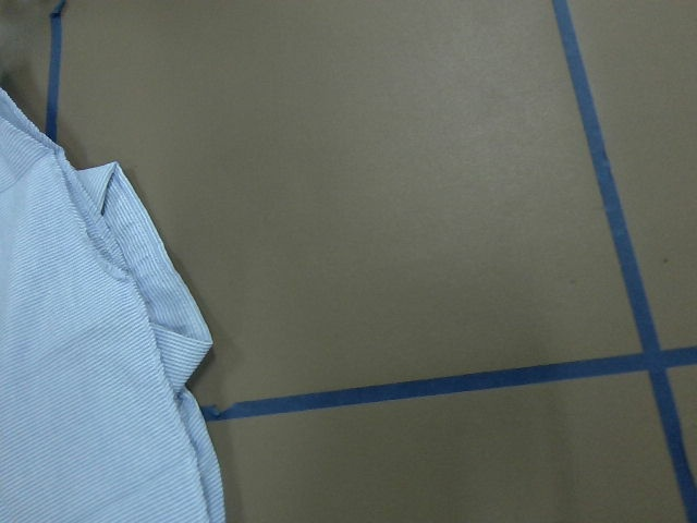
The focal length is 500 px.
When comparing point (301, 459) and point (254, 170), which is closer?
point (301, 459)

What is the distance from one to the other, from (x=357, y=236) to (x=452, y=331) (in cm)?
8.7

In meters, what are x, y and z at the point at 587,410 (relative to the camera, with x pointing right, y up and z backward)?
(0.136, -0.086, -0.288)

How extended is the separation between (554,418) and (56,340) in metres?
0.328

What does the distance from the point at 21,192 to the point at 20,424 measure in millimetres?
175

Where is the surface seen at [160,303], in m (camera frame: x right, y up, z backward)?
(-0.129, -0.030, -0.344)

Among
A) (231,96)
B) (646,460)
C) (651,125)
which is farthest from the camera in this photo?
(231,96)

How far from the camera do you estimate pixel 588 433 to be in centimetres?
28.5

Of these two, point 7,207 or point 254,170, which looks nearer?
point 254,170

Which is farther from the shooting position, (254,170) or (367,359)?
(254,170)

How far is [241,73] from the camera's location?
0.384 metres

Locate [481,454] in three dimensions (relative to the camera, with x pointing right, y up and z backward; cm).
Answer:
(7.6, -11.3, -29.1)

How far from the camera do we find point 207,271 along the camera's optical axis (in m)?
0.350

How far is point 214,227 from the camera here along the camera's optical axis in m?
0.357

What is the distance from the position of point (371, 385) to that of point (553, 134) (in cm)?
20.1

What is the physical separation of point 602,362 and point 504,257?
0.270ft

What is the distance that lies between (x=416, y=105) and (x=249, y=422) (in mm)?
240

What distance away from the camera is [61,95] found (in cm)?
41.0

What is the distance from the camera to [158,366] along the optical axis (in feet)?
1.060

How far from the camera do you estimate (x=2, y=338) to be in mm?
358

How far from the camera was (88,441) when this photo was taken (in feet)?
1.053

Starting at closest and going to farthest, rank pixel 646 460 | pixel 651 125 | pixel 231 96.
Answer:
pixel 646 460 < pixel 651 125 < pixel 231 96

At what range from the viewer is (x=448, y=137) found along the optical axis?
34.3 cm
